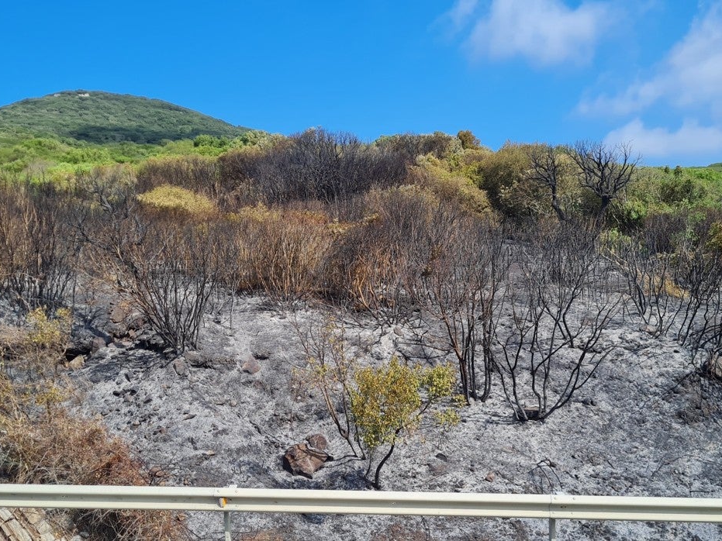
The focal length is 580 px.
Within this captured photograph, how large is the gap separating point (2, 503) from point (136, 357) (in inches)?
195

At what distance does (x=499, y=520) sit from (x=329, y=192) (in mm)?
14129

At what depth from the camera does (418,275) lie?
8843 mm

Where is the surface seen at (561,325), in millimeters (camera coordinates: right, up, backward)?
(2914, -807, -8330)

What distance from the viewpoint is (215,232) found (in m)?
10.3

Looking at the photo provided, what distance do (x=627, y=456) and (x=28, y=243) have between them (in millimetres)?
8875

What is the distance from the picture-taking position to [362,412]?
17.2ft

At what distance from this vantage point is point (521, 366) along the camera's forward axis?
24.5ft

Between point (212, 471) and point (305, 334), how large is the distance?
2.36 meters

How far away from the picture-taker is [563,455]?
585 cm

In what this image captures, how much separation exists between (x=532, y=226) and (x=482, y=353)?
251 inches

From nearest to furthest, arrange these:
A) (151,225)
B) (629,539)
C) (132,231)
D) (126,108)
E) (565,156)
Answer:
(629,539)
(132,231)
(151,225)
(565,156)
(126,108)

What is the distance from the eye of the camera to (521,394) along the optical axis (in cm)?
698

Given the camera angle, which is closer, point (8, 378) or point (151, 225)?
point (8, 378)

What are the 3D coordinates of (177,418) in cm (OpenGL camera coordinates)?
(-204, -165, -659)

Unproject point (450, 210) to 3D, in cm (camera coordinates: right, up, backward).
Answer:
(207, 138, -1324)

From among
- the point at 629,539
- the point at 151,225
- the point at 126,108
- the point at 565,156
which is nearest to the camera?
the point at 629,539

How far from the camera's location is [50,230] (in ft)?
31.6

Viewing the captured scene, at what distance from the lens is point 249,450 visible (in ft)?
20.3

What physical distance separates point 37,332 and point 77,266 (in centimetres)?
291

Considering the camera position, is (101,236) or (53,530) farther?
(101,236)

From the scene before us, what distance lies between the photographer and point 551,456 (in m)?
5.83
